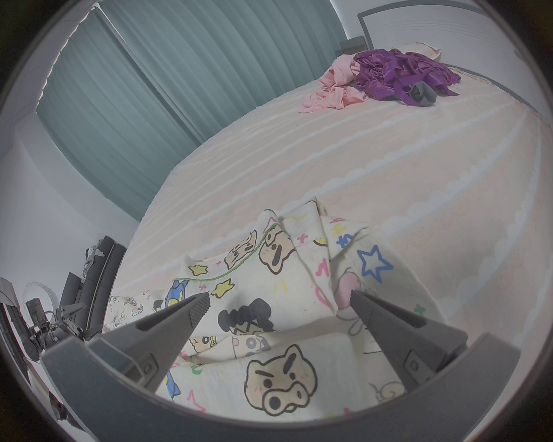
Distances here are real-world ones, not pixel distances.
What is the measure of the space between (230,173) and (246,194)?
129 millimetres

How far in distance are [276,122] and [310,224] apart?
16.85 inches

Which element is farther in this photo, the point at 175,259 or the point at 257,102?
the point at 257,102

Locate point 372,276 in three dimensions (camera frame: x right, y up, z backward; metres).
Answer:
(0.064, -0.037, -0.086)

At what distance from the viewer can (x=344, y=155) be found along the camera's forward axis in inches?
7.32

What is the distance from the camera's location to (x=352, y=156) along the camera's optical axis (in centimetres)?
17.8

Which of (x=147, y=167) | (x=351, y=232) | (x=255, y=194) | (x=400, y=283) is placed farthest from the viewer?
(x=147, y=167)

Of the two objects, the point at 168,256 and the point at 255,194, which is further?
the point at 168,256

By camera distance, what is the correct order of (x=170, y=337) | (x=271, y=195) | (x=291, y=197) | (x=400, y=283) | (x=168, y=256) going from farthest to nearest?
(x=168, y=256) > (x=271, y=195) > (x=291, y=197) > (x=400, y=283) > (x=170, y=337)

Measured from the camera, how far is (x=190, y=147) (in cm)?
135.4

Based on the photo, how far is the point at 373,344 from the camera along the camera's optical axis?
68mm

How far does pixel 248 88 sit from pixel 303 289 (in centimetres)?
156.9

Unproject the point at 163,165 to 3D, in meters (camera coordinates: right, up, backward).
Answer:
(-1.316, 0.646, -1.419)

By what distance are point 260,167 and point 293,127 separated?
158 mm

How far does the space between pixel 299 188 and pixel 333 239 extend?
0.102 metres

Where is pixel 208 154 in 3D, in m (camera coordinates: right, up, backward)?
(-0.304, 0.301, -0.606)

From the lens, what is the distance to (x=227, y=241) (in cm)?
19.2

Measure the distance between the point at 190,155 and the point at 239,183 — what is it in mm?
1003

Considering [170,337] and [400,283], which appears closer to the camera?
[170,337]

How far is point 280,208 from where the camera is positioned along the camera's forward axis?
0.184 m

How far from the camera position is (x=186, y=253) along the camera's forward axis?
22.7 centimetres

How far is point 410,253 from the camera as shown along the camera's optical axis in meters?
0.090

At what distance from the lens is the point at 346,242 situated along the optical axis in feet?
0.315
